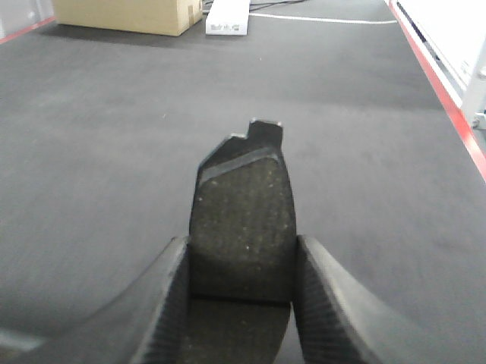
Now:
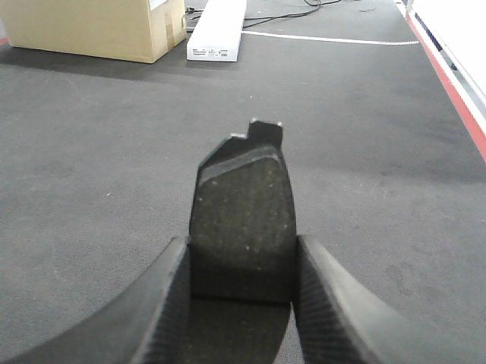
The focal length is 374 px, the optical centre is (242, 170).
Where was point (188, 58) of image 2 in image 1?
[207, 32]
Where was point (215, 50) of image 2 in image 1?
[229, 25]
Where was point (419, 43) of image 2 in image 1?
[397, 22]
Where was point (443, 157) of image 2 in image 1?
[408, 95]
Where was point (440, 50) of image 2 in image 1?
[414, 27]
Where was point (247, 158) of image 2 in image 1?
moved
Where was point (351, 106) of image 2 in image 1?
[340, 65]
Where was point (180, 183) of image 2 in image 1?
[214, 109]
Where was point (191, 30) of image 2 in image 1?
[207, 13]
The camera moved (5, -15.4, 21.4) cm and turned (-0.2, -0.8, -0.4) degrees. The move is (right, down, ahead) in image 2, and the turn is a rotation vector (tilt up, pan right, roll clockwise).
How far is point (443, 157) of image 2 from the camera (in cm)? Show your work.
In image 1: (408, 95)
Lens distortion: small
With the camera's turn undone = (408, 95) rotated by (0.2, 0.8, 0.4) degrees = (415, 94)
Parallax in y = 94 − 157 = -63 px
Pixels from centre = 94 − 170 = -76 px
Depth = (focal length × move down − pixels from centre × move ahead) / parallax = (374 × (-15.4) − (-76) × 21.4) / (-63) = (-5759.6 − (-1626.4)) / (-63) = -4133.2 / (-63) = 65.6 cm
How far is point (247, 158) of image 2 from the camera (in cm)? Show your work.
In image 1: it moved, so can't triangulate
Depth by eye ≈ 12.8 cm
